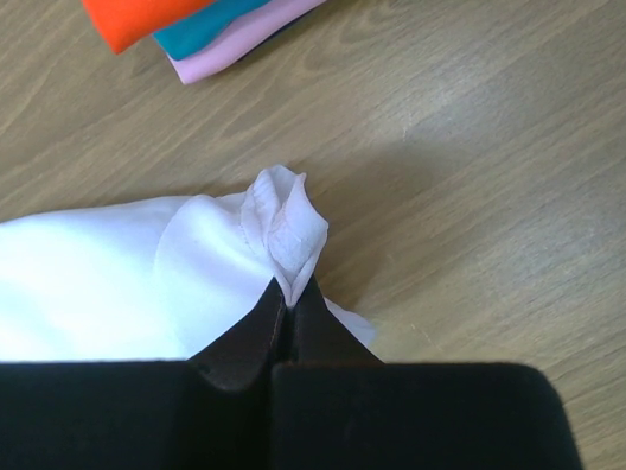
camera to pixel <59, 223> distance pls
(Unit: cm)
~26.0cm
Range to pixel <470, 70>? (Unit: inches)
~8.8in
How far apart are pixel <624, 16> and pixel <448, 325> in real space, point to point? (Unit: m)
~0.168m
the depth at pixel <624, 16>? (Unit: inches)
~8.2in
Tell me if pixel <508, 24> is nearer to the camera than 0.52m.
Yes
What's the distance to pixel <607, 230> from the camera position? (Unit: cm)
~22.3cm
